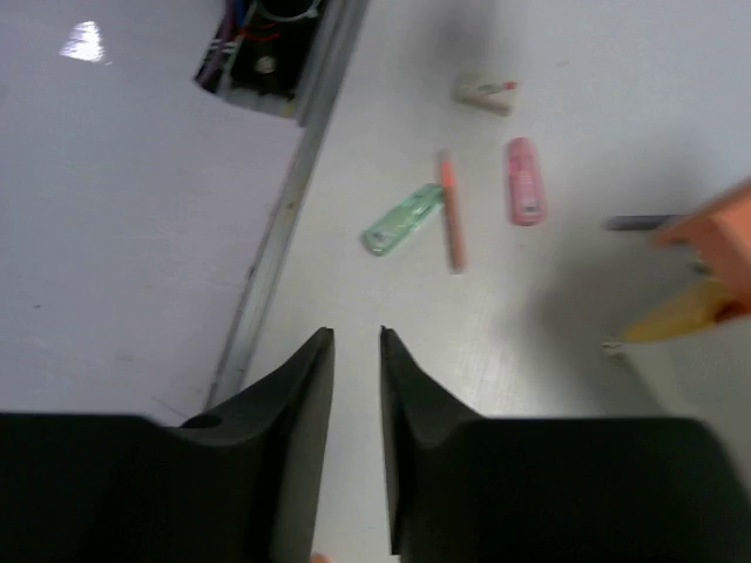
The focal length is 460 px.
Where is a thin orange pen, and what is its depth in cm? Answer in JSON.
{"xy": [458, 252], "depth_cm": 41.3}
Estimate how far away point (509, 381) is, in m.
0.388
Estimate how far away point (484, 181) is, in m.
0.431
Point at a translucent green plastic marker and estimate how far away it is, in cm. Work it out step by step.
Pixel: (411, 214)
Opposite edges: (367, 249), (442, 188)
Apparent size = √((442 − 367)² + (249 − 188)²) = 97 px
Physical size ≈ 9.1 cm
Distance = focal length × physical size ÷ apparent size = 460 × 9.1 ÷ 97 = 43.2 cm
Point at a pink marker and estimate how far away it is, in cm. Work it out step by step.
Pixel: (525, 181)
Opposite edges: (510, 182), (541, 180)
Apparent size = √((541 − 510)² + (182 − 180)²) = 31 px
Physical size ≈ 2.9 cm
Distance = focal length × physical size ÷ apparent size = 460 × 2.9 ÷ 31 = 43.0 cm
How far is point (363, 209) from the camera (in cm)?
42.7
